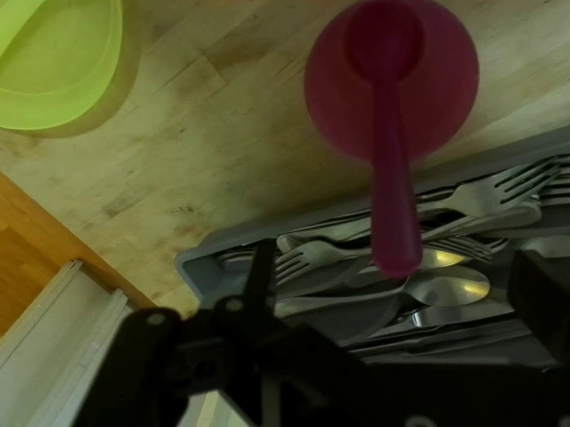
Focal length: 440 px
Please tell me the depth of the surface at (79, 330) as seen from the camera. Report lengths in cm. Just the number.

167.2

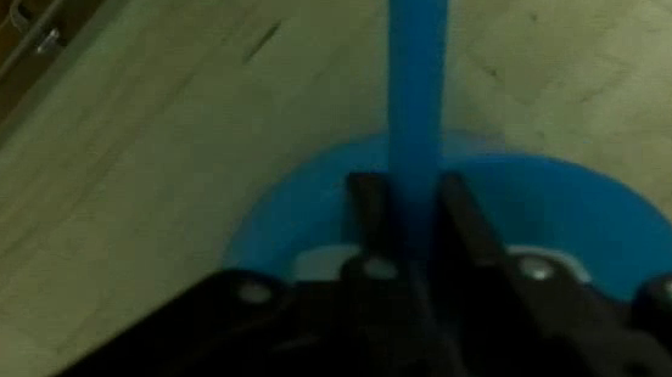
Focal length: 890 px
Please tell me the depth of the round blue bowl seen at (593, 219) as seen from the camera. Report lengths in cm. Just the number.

18.6

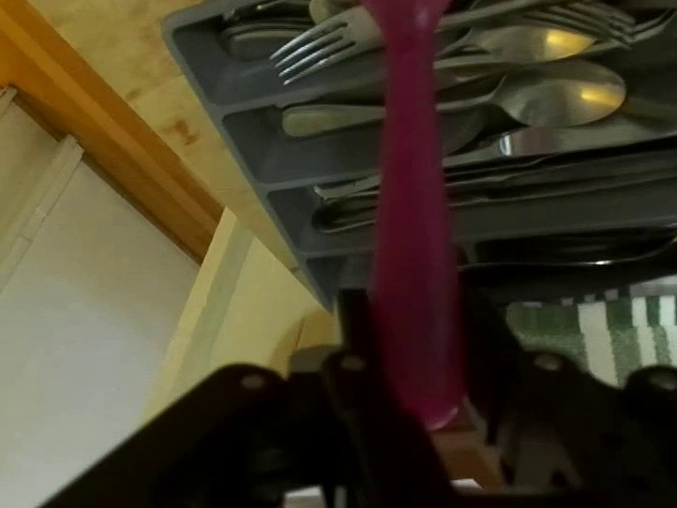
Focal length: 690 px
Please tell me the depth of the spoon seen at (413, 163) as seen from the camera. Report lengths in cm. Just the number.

16.8

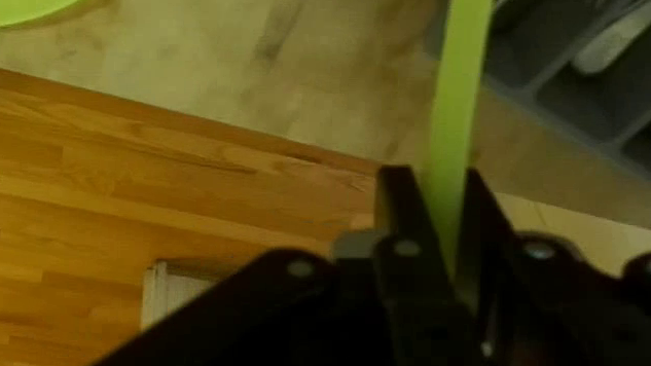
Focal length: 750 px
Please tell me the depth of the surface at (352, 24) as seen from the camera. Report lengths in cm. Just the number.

35.6

